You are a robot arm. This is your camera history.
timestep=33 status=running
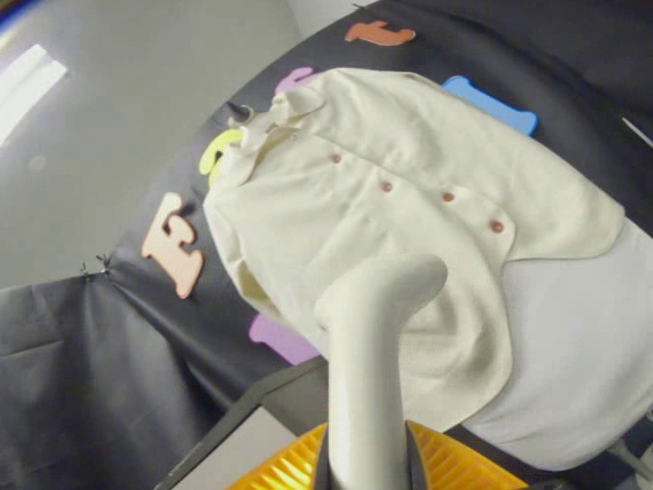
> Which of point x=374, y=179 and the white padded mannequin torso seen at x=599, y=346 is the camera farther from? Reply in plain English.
Looks like point x=374, y=179.
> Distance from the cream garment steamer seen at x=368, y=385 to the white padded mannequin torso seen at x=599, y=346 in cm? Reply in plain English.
That's roughly 29.4 centimeters.
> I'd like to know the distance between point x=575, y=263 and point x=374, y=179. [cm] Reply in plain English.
It's about 27.6 centimeters.
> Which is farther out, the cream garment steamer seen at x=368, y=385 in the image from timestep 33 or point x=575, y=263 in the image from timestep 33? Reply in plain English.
Point x=575, y=263 in the image from timestep 33 lies farther out.
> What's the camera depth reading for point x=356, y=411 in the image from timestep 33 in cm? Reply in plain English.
10.4 centimeters or so.
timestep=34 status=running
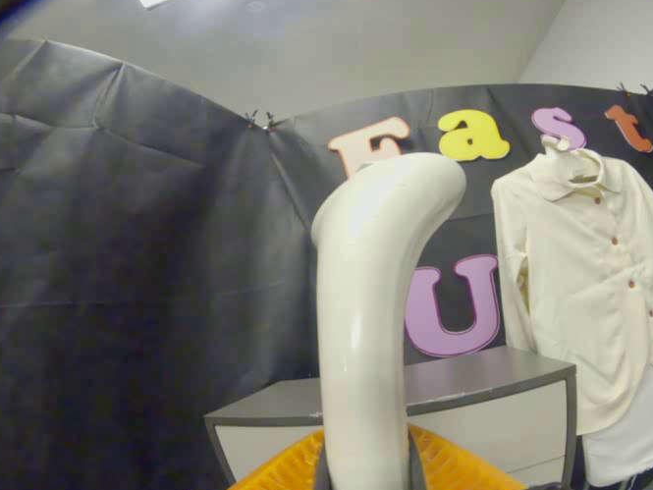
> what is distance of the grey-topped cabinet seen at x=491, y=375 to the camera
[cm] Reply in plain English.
Somewhere near 36.5 centimeters.
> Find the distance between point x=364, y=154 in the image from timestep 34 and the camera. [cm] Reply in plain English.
That's 100.9 centimeters.
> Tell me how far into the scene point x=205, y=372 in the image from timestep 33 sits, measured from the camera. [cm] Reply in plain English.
Depth: 81.9 centimeters.
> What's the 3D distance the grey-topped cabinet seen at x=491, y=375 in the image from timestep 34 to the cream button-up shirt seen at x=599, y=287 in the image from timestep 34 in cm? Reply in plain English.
Just about 30.0 centimeters.
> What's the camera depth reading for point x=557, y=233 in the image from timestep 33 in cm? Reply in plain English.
About 29.6 centimeters.
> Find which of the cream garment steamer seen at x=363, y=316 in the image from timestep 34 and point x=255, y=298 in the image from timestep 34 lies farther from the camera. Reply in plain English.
Point x=255, y=298 in the image from timestep 34 is further.
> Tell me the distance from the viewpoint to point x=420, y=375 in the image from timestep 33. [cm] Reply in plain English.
I'd estimate 30.7 centimeters.
